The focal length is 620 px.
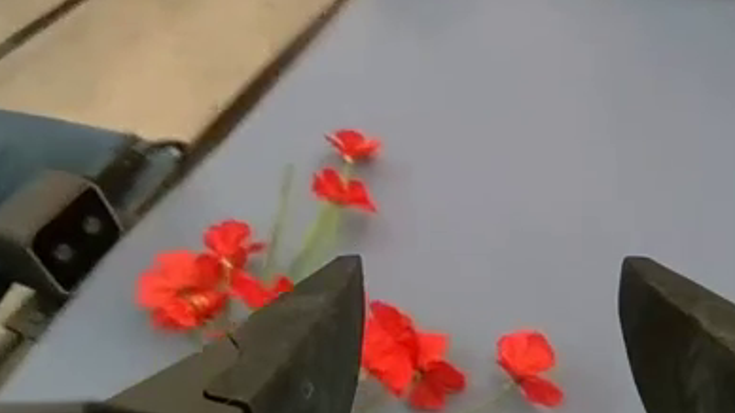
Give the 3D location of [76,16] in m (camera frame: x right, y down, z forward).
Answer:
(-0.948, -0.629, 2.100)

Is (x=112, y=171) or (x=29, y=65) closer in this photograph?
(x=112, y=171)

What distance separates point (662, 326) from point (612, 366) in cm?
20.3

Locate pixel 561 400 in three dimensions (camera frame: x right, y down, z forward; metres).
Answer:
(0.081, 0.081, 0.251)

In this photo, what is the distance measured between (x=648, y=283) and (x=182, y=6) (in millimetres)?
2221

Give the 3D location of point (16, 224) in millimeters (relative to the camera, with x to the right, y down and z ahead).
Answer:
(-149, 7, 280)

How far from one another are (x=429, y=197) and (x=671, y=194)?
13.9 centimetres

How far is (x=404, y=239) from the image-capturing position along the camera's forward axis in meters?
0.33

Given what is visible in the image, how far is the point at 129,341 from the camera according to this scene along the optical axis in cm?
29.4

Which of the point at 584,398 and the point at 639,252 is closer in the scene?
the point at 584,398

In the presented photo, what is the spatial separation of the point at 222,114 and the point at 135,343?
6.55 inches

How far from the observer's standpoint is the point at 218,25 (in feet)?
6.61

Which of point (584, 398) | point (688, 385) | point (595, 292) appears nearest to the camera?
point (688, 385)

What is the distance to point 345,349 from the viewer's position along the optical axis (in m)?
0.09

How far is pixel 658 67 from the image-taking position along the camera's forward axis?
408 mm

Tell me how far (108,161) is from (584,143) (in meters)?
0.27

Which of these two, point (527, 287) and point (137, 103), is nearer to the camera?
point (527, 287)

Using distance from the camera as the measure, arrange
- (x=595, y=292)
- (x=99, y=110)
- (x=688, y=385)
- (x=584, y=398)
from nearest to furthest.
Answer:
(x=688, y=385) → (x=584, y=398) → (x=595, y=292) → (x=99, y=110)

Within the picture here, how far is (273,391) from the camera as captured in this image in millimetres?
66

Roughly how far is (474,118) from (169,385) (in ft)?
1.12

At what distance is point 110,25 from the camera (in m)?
2.05

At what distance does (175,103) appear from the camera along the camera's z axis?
1.77 meters

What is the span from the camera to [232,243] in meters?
0.31
